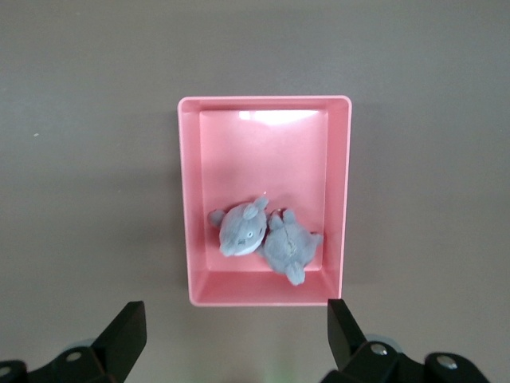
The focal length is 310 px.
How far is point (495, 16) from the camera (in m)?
0.488
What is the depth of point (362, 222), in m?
0.563
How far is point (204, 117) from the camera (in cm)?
52.8
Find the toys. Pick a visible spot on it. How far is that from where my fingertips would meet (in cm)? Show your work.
Where the fingertips would meet: pixel (236, 305), depth ≈ 16.4 cm
Toys: pixel (241, 227), depth ≈ 48.2 cm
Ahead = object depth − fingertip depth = 48.2 − 16.4 = 31.8 cm
Right of the fingertips ≈ -1.2 cm
Down from the fingertips ≈ -0.6 cm
Straight-line distance = √(ahead² + right² + down²) = √(31.8² + (-1.2)² + (-0.6)²) = 31.8 cm
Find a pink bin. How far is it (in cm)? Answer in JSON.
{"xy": [263, 152], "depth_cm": 53.8}
